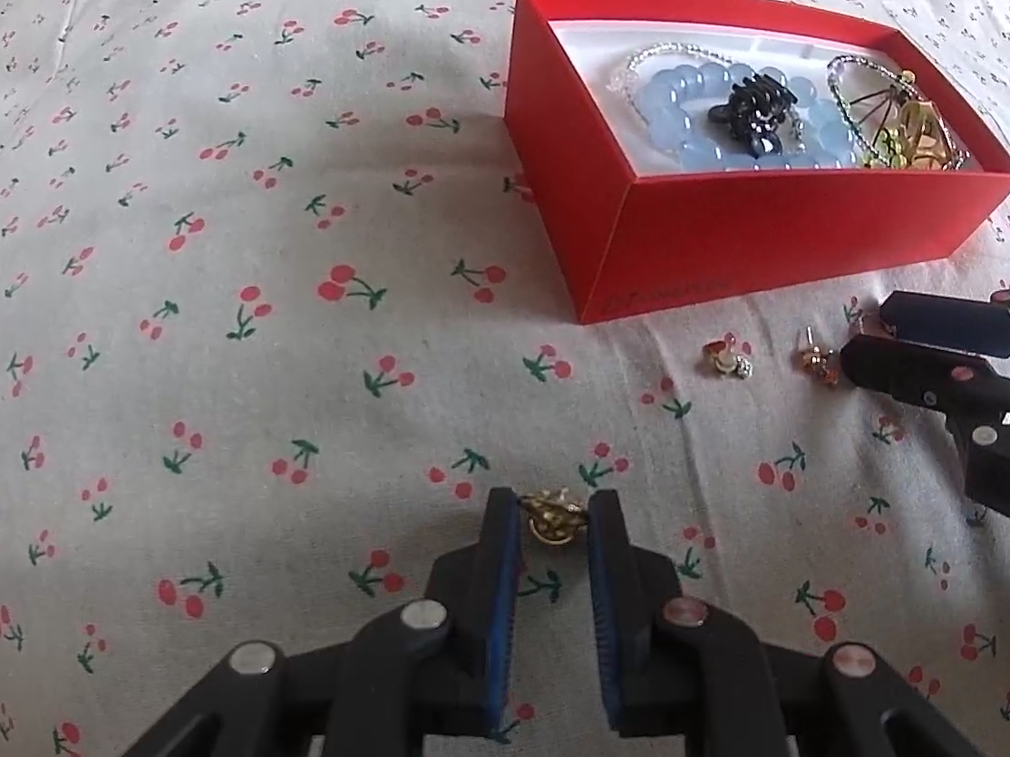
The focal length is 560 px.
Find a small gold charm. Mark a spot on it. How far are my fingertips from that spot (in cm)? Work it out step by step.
Where the fingertips would meet: at (548, 515), depth ≈ 13.1 cm
Small gold charm: at (556, 519), depth ≈ 12.4 cm
Forward = object depth - fingertip depth = 12.4 - 13.1 = -0.7 cm
Right of the fingertips ≈ 0.2 cm
Down from the fingertips ≈ -0.1 cm
Distance = sqrt(forward^2 + right^2 + down^2) = sqrt((-0.7)^2 + 0.2^2 + (-0.1)^2) = 0.7 cm
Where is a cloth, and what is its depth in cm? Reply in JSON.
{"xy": [208, 303], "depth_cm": 13.5}
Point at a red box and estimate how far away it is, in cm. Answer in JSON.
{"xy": [636, 241], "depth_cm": 12.5}
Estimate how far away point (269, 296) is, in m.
0.138
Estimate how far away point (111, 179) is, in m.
0.156
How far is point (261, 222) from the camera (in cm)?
14.9
